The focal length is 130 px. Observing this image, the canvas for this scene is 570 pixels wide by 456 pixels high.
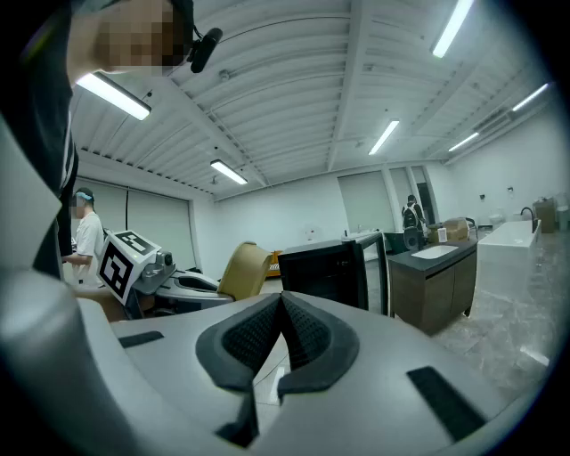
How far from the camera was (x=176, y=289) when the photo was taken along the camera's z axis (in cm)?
14.5

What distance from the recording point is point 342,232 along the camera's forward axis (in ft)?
12.160

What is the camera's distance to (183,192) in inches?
122.89

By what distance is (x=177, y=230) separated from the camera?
120.09 inches

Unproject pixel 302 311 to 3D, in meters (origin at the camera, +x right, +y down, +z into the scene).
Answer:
(0.012, 0.059, 0.083)

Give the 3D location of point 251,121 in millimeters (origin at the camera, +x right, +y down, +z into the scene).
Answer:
(-515, -1617, 1766)

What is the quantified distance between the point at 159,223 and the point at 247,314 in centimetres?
390.3

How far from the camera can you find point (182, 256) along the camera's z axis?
3.029m

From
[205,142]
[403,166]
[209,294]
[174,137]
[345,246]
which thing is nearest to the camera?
[209,294]

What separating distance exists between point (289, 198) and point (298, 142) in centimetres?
173.8

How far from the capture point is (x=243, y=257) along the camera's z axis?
0.656ft

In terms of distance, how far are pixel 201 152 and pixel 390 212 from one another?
528.2 centimetres

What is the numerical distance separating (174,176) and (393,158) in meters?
6.361

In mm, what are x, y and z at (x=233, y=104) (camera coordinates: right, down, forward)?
(-678, -1610, 1375)

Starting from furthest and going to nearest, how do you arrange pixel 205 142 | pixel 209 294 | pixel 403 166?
pixel 403 166 > pixel 205 142 > pixel 209 294

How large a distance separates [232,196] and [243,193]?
393 millimetres

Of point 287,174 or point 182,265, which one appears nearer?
point 182,265

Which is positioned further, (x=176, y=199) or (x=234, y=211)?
(x=234, y=211)

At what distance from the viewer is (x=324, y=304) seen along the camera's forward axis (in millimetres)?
85

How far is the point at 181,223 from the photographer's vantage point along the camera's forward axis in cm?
319.1

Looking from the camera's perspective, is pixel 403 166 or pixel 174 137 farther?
pixel 403 166

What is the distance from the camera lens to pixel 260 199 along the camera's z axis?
4.116 m

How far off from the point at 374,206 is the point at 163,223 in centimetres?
591.7
